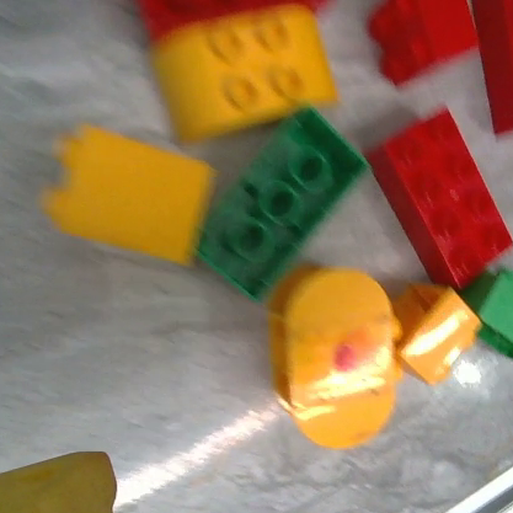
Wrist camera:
width of the red lego seen at (426, 172): 3.6 centimeters
the red lego seen at (426, 172) length: 6.2 centimeters
the green brick seen at (265, 218) real width: 3.0 centimeters
the green brick seen at (265, 218) end-to-end length: 6.4 centimeters
